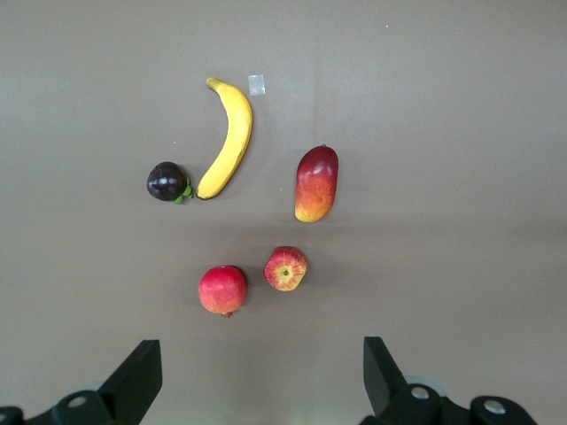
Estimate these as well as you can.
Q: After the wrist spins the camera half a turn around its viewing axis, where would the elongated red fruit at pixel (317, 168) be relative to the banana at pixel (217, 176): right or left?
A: left
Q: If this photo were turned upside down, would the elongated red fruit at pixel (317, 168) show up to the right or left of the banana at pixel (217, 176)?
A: left
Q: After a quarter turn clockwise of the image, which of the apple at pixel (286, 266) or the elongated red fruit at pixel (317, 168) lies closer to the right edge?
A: the elongated red fruit
